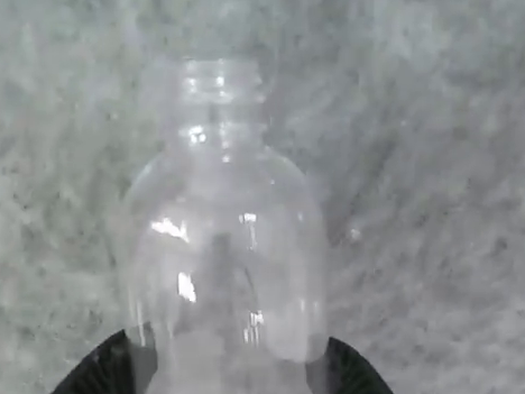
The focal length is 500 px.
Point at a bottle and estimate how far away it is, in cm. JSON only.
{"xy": [220, 247], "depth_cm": 12.6}
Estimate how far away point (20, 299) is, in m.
0.150
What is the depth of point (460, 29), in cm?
11.6
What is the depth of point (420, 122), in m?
0.126
